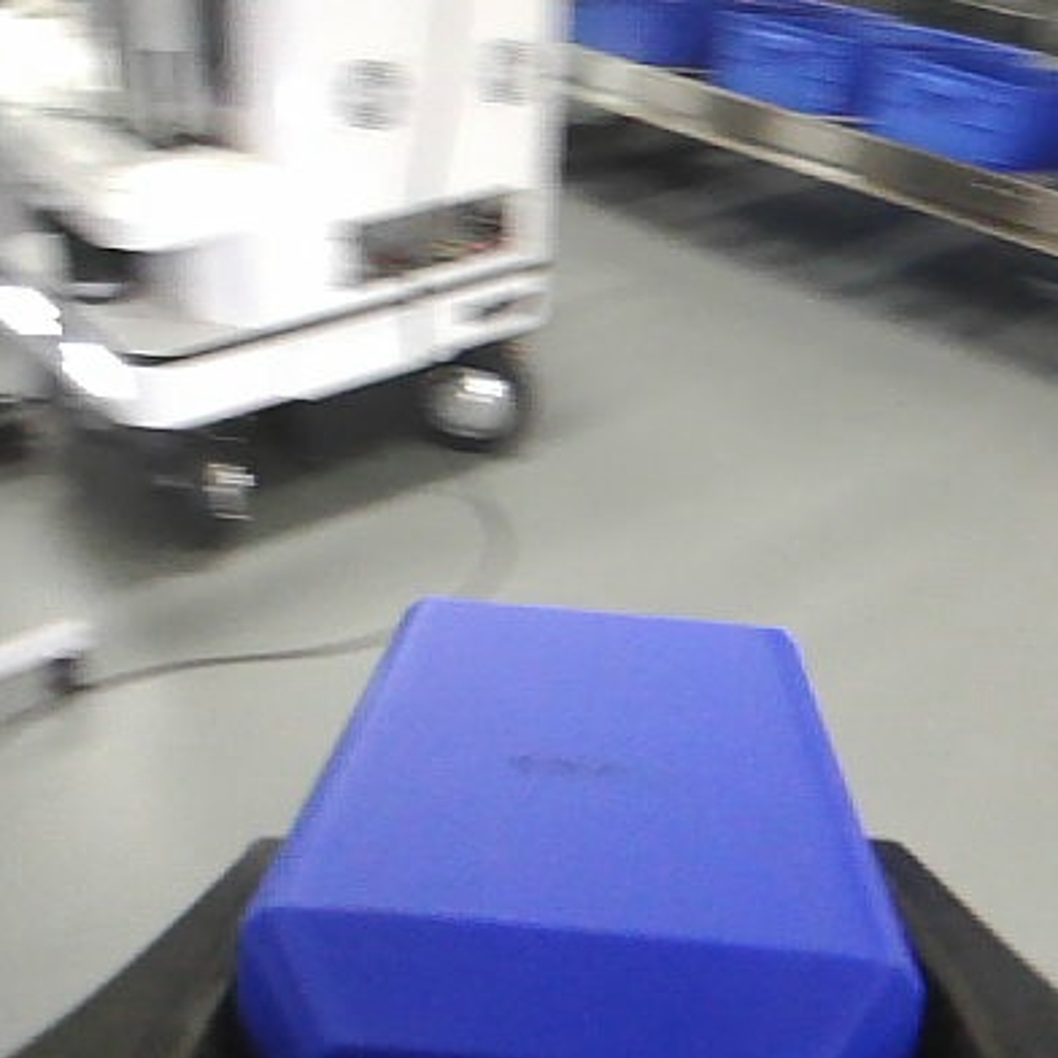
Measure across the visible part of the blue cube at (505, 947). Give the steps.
Real size ~ 4.6 cm
Endpoints: (238, 947), (913, 947)
Size in the image = 913 - 238 = 675 px
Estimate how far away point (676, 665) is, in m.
0.140
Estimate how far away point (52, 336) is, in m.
1.896
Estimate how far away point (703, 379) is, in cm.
259.9
